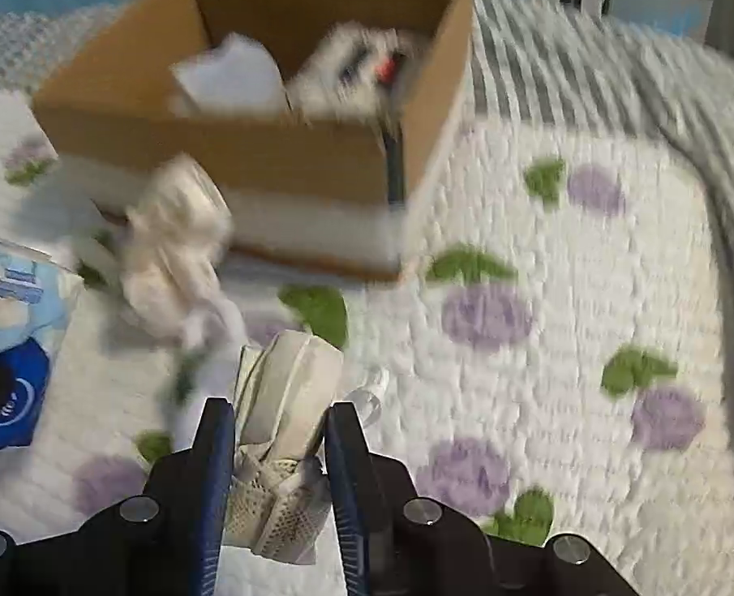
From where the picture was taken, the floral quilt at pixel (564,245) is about 28 centimetres away.
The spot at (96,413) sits 23 centimetres from the camera.
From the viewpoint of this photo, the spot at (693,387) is 23 centimetres away.
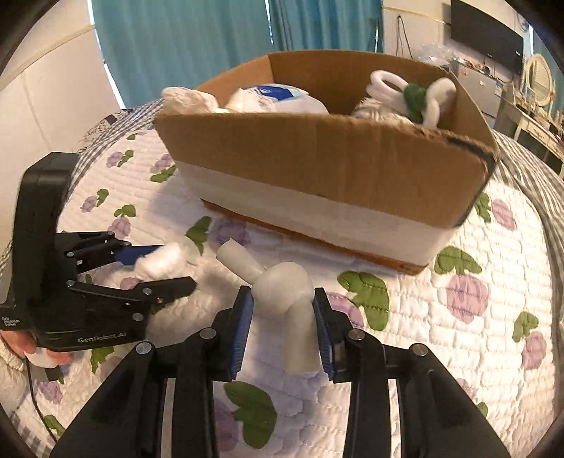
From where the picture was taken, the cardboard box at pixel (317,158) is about 9 centimetres away.
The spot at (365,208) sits 10 centimetres from the camera.
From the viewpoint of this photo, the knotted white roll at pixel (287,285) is 11 centimetres away.
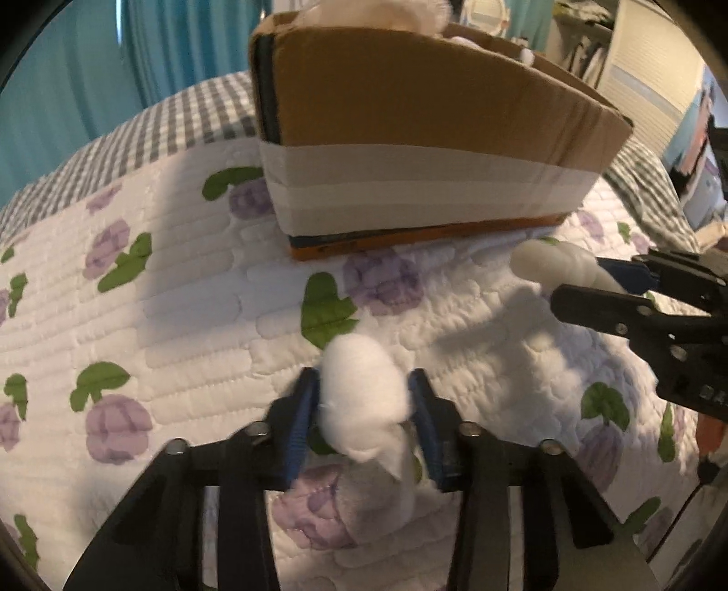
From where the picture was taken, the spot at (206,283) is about 13 centimetres away.
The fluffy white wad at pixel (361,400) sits 9 centimetres from the camera.
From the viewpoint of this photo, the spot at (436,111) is 7 centimetres away.
